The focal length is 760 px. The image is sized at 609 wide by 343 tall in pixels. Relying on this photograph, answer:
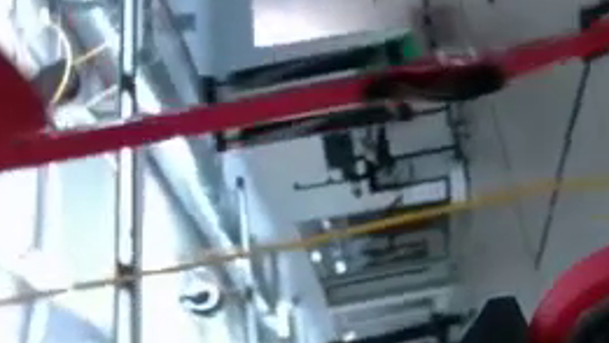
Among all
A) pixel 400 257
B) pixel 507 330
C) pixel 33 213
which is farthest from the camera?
pixel 400 257

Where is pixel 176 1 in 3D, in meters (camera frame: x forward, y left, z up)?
(5.276, 0.794, 1.105)

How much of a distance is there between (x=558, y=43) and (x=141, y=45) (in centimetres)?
513.4

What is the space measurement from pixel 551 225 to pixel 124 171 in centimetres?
243.3

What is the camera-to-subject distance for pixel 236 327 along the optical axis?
15.738 ft

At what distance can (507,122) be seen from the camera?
517.2 cm

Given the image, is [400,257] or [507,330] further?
[400,257]

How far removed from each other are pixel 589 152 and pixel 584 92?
1.005 feet

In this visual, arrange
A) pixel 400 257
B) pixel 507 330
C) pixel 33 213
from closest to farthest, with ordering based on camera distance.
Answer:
pixel 507 330
pixel 33 213
pixel 400 257

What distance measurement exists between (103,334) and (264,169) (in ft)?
5.482

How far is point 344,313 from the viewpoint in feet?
16.319

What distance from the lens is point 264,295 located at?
16.341ft

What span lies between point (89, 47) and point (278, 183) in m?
1.471

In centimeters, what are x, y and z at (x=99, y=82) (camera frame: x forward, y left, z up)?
(523.3, 125.2, 55.6)

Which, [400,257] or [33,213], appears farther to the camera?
[400,257]

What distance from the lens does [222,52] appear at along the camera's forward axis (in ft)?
17.277

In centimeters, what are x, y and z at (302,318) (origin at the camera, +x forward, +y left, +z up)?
(504.3, -0.1, -96.0)

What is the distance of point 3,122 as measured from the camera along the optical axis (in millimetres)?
334

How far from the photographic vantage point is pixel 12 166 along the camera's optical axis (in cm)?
30.4

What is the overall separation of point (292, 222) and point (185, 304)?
115.6 centimetres

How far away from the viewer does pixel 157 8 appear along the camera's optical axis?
5368 mm

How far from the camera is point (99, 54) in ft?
17.225
